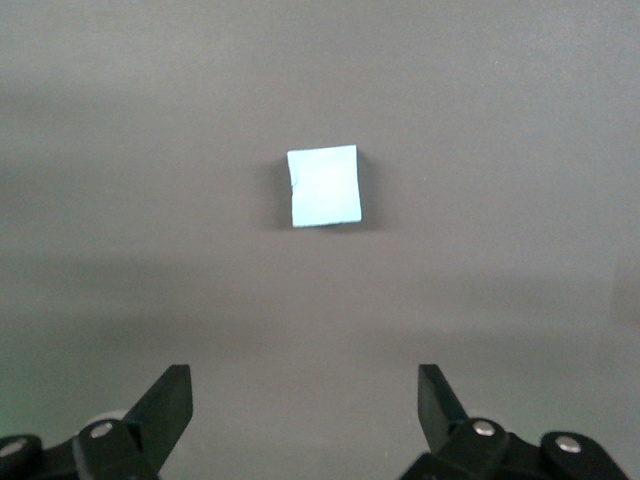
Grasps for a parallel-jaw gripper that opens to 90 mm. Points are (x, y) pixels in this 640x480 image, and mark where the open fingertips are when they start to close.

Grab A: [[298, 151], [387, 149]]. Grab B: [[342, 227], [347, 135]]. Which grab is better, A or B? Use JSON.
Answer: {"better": "B", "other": "finger_hits_object"}

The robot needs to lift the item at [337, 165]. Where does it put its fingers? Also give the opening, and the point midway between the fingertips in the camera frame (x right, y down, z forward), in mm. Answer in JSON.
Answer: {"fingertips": [[283, 187], [366, 181]], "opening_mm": 79, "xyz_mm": [2, -54, 366]}

